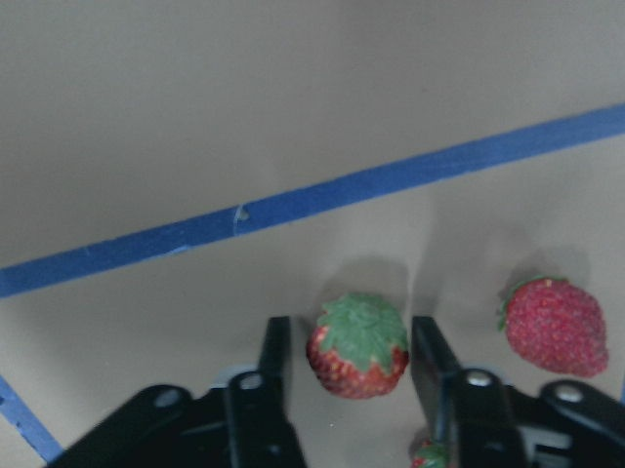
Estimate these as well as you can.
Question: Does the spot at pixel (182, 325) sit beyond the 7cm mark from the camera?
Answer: yes

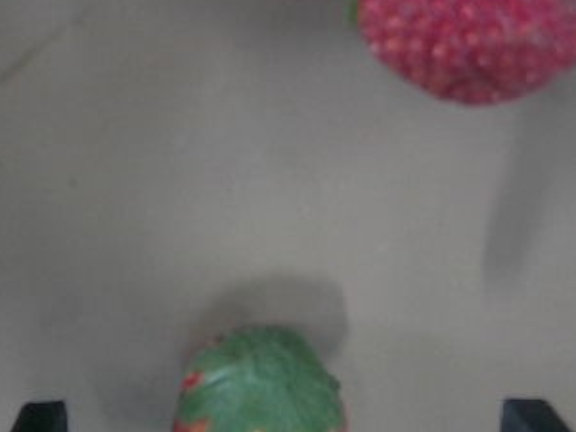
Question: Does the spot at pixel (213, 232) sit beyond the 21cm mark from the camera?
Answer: no

